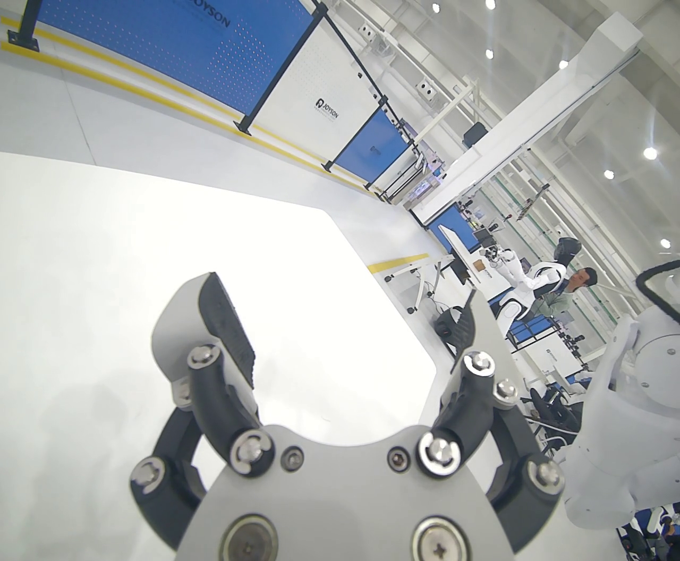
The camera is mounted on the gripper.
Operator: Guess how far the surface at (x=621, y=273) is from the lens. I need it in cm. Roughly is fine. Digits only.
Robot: 438
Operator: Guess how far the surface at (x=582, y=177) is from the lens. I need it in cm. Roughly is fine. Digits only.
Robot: 439
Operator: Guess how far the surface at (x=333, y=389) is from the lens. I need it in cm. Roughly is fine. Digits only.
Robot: 40
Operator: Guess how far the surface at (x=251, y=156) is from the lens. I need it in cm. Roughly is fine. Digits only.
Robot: 218
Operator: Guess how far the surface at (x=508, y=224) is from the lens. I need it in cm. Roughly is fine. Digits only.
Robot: 541
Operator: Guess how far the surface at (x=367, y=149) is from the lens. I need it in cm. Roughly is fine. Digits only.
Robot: 353
